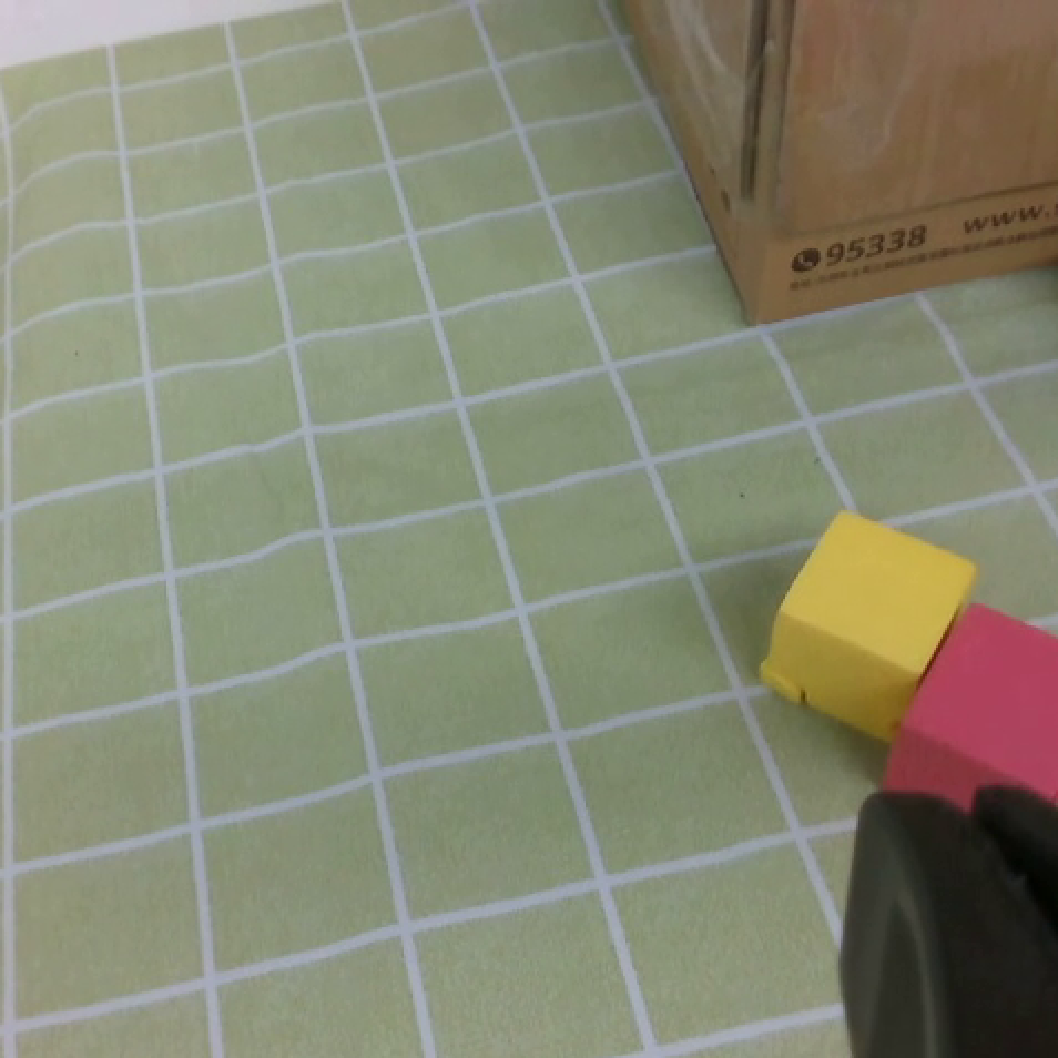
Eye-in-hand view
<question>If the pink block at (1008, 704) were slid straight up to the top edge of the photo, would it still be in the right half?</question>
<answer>Yes</answer>
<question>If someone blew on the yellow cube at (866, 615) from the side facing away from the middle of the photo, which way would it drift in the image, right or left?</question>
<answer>Left</answer>
